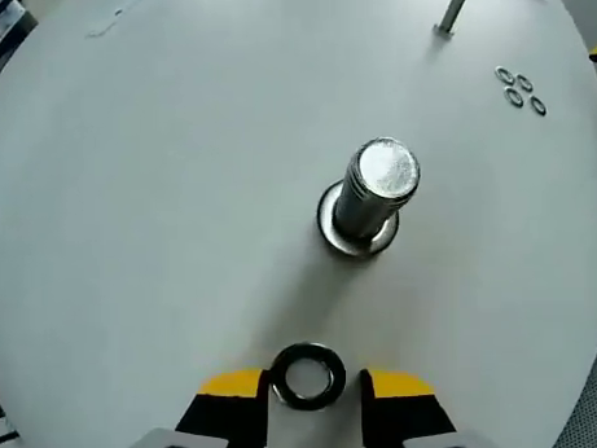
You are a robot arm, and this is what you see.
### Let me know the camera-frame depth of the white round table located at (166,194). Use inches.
about 6in

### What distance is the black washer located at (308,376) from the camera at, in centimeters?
about 12cm

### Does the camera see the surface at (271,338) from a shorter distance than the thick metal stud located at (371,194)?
no

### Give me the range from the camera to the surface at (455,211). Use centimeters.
about 13cm

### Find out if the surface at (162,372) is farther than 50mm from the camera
yes

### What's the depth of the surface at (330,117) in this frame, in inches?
about 6in

